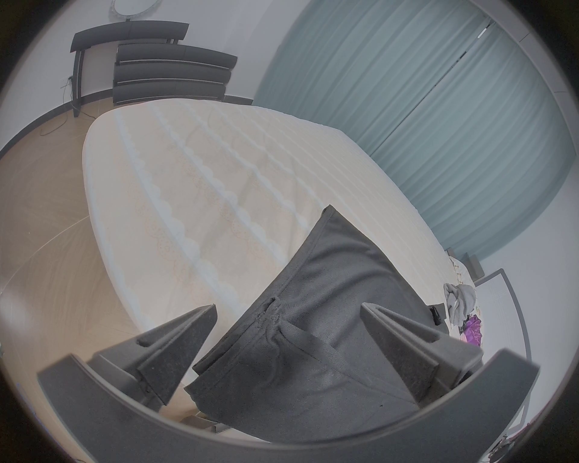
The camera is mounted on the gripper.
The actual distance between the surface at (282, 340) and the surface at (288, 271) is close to 7.6 cm.
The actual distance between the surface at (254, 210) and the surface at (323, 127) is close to 86.0 cm.
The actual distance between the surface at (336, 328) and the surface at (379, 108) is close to 166.4 cm.
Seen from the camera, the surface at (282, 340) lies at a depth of 13.1 cm.
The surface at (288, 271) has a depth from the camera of 18.0 cm.
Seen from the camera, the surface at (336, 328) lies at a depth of 16.3 cm.
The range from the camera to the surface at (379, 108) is 103.5 cm.
